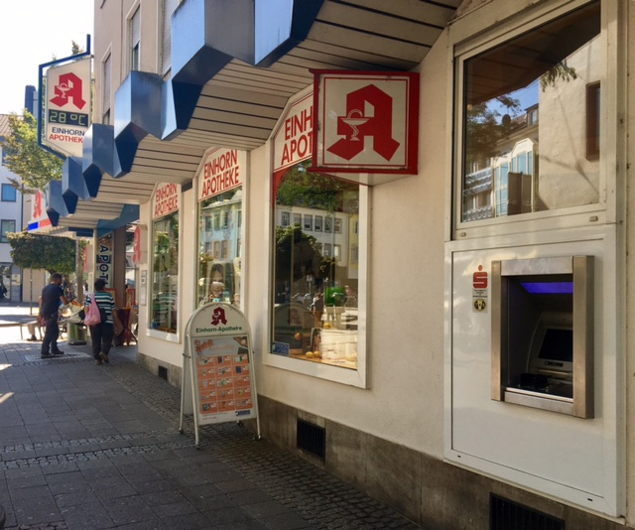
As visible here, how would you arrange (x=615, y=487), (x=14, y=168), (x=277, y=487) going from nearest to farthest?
(x=615, y=487)
(x=277, y=487)
(x=14, y=168)

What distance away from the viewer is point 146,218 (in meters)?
12.2

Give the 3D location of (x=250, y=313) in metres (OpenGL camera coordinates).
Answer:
(-0.77, -0.55, -7.30)

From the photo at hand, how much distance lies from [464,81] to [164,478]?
3938mm

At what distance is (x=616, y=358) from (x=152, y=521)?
321 centimetres

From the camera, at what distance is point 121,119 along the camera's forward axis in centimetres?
741

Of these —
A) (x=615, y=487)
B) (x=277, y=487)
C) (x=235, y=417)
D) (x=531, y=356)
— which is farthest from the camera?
(x=235, y=417)

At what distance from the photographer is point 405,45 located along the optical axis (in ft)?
14.5

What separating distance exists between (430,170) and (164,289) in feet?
24.4

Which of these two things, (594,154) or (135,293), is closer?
(594,154)

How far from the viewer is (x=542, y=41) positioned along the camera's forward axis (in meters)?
3.70

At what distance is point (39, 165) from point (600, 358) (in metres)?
22.4

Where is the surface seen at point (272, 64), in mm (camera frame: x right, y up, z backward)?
(-323, 1437, -4531)

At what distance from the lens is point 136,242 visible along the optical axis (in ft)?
41.7

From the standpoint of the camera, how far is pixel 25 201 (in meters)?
49.2

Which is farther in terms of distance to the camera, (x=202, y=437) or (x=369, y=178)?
(x=202, y=437)

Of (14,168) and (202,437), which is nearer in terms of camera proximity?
(202,437)

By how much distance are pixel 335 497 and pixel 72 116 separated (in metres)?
11.6

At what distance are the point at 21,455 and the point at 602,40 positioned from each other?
5880 millimetres

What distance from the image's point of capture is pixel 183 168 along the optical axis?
9.05 metres

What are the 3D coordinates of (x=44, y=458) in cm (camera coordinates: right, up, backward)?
(-256, -181, -593)

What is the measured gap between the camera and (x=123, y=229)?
17.3 metres

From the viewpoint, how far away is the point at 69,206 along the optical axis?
1343 centimetres
